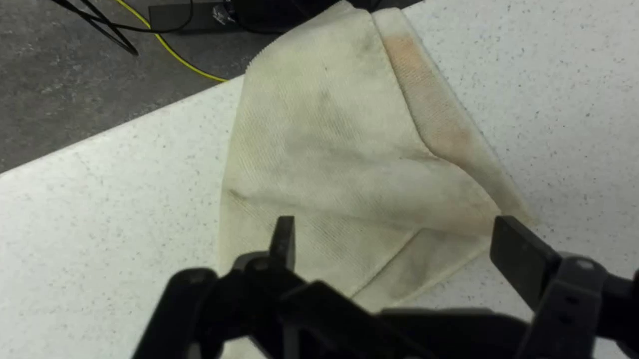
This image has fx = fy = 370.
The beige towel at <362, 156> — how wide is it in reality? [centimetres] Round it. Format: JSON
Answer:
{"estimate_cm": 20}
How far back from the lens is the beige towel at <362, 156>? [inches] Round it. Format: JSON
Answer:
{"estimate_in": 10}
